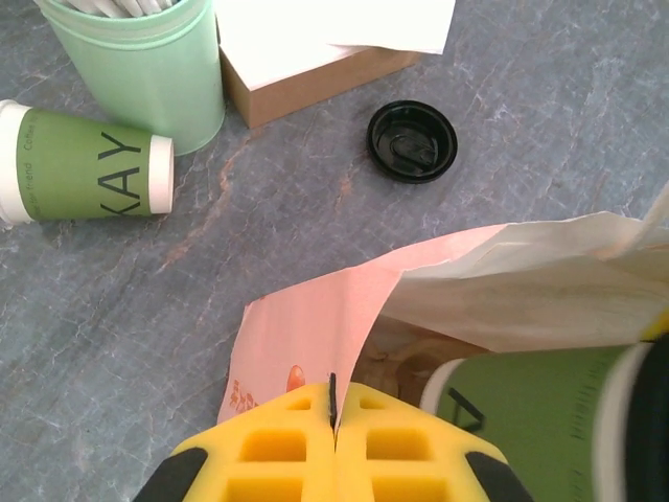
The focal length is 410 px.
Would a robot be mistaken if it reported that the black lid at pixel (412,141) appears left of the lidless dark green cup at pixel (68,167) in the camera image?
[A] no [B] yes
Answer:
B
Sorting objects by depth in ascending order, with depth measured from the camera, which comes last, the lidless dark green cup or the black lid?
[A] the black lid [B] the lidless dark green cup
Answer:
A
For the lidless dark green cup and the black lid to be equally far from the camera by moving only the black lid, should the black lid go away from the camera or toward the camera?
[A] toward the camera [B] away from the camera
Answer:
A
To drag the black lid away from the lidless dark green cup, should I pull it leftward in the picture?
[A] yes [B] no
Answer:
B
